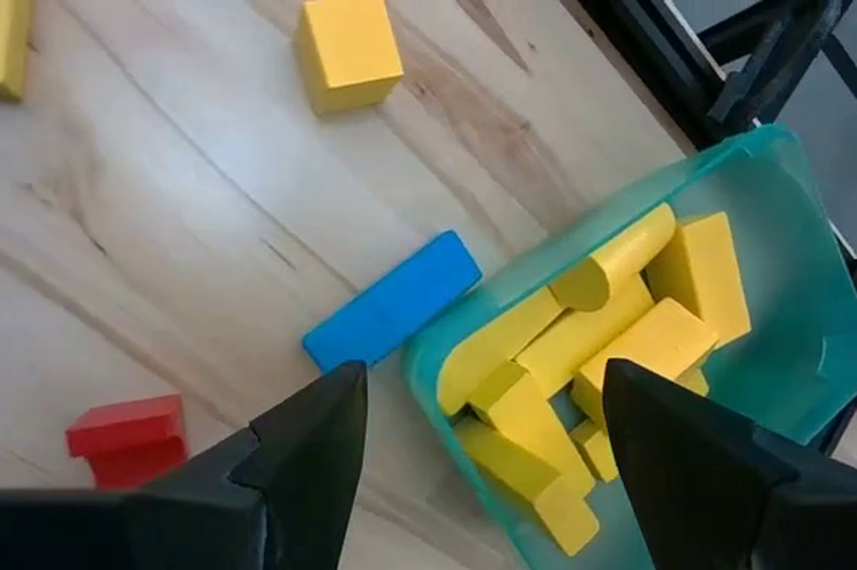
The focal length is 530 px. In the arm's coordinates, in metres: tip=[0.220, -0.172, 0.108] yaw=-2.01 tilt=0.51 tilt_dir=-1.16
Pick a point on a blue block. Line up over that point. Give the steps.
Blue block: pixel (363, 332)
Spot straight below the gripper: (371, 344)
Error right in the picture ≈ -0.003 m
Error up in the picture ≈ 0.004 m
Picture right, in the arm's axes = (cos(yaw), sin(yaw)) = (cos(-2.01), sin(-2.01)) = (-0.425, -0.905)
Picture up, in the arm's axes = (-sin(yaw), cos(yaw)) = (0.905, -0.425)
Move = error right × picture right + error up × picture up = -0.003 × (-0.425, -0.905) + 0.004 × (0.905, -0.425) = (0.005, 0.001) m
Goal = tip + move = (0.220, -0.172) + (0.005, 0.001) = (0.225, -0.171) m
Distance to move = √(0.005² + 0.001²) = 0.005 m
Lined up already (within 0.02 m)? 0.005 < 0.02, so yes
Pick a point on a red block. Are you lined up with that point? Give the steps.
Red block: pixel (128, 434)
Spot straight below the gripper: (371, 344)
Error right in the picture ≈ -0.082 m
Error up in the picture ≈ -0.026 m
Picture right, in the arm's axes = (cos(yaw), sin(yaw)) = (cos(-2.01), sin(-2.01)) = (-0.425, -0.905)
Picture up, in the arm's axes = (-sin(yaw), cos(yaw)) = (0.905, -0.425)
Move = error right × picture right + error up × picture up = -0.082 × (-0.425, -0.905) + (-0.026) × (0.905, -0.425) = (0.011, 0.085) m
Goal = tip + move = (0.220, -0.172) + (0.011, 0.085) = (0.231, -0.087) m
Distance to move = √(0.011² + 0.085²) = 0.086 m
Lined up (within 0.02 m)? 0.086 ≥ 0.02, so no
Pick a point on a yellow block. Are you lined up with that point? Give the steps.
Yellow block: pixel (585, 285)
Spot straight below the gripper: (371, 344)
Error right in the picture ≈ 0.083 m
Error up in the picture ≈ 0.023 m
Picture right, in the arm's axes = (cos(yaw), sin(yaw)) = (cos(-2.01), sin(-2.01)) = (-0.425, -0.905)
Picture up, in the arm's axes = (-sin(yaw), cos(yaw)) = (0.905, -0.425)
Move = error right × picture right + error up × picture up = 0.083 × (-0.425, -0.905) + 0.023 × (0.905, -0.425) = (-0.014, -0.085) m
Goal = tip + move = (0.220, -0.172) + (-0.014, -0.085) = (0.206, -0.257) m
Distance to move = √((-0.014)² + (-0.085)²) = 0.086 m
Lined up (within 0.02 m)? 0.086 ≥ 0.02, so no
